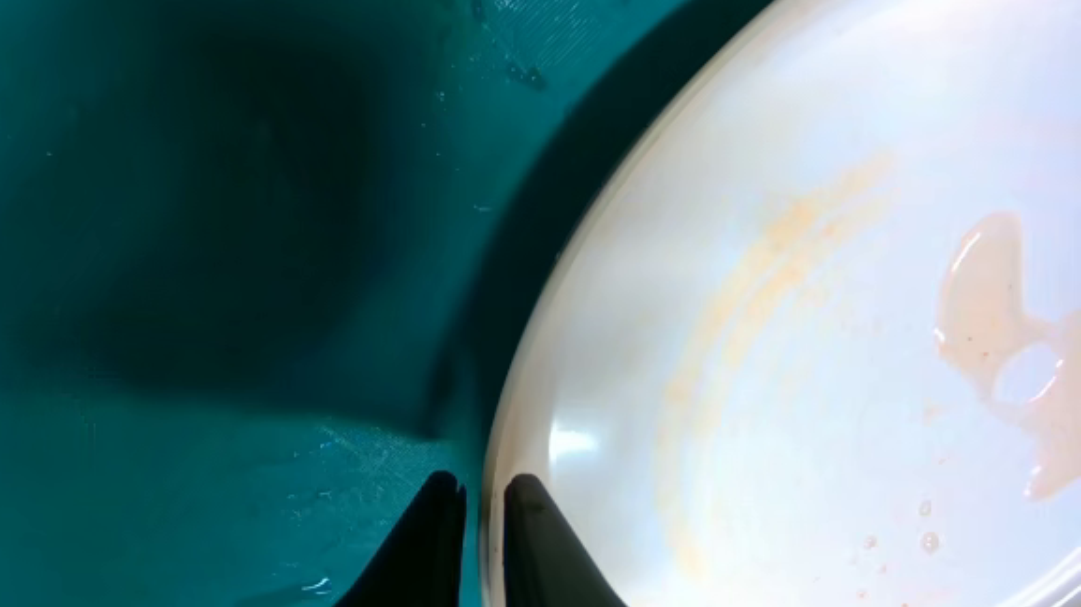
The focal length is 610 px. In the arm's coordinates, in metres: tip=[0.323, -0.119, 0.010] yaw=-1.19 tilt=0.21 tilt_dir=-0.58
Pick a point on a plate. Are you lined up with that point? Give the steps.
Plate: at (791, 407)
Spot straight below the gripper: (469, 463)
Offset right in the picture ≈ 0.060 m
Offset up in the picture ≈ 0.006 m
Picture right, in the arm's axes = (cos(yaw), sin(yaw)) = (cos(-1.19), sin(-1.19)) = (0.372, -0.928)
Picture up, in the arm's axes = (-sin(yaw), cos(yaw)) = (0.928, 0.372)
Move = offset right · picture right + offset up · picture up = 0.060 · (0.372, -0.928) + 0.006 · (0.928, 0.372) = (0.028, -0.053) m
Target = tip + move = (0.323, -0.119) + (0.028, -0.053) = (0.351, -0.172) m
Distance to move = √(0.028² + (-0.053)²) = 0.060 m
Lined up (within 0.02 m)? 0.060 ≥ 0.02, so no
